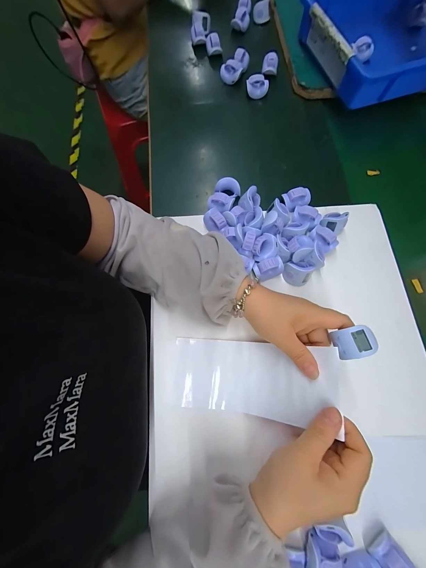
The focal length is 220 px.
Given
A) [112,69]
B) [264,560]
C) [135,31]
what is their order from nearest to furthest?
1. [264,560]
2. [135,31]
3. [112,69]

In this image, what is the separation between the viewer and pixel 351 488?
0.189 metres

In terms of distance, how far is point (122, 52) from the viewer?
608mm

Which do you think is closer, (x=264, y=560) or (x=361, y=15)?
(x=264, y=560)

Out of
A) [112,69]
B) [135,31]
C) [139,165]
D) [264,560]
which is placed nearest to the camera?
[264,560]

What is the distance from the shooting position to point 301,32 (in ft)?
1.390

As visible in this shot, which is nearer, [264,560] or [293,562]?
[264,560]

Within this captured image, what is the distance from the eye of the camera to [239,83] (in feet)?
1.406

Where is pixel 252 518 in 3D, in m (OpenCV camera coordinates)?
(0.034, 0.205, 0.194)

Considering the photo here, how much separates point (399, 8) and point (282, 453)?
822mm

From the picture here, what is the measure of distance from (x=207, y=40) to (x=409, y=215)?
1327mm

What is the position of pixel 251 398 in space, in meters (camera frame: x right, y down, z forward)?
(0.049, 0.146, 0.282)

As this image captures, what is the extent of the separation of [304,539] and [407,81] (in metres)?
0.657

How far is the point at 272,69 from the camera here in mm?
427

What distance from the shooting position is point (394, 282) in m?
0.341

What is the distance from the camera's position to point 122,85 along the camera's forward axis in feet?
2.207

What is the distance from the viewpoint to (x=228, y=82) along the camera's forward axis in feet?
1.449

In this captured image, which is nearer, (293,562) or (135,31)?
(293,562)

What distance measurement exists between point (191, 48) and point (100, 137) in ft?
4.482

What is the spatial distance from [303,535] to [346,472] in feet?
0.423

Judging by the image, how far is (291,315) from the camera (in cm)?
24.8

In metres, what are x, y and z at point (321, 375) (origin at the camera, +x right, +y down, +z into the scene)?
(0.121, 0.101, 0.246)

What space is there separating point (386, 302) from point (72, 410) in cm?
42.0
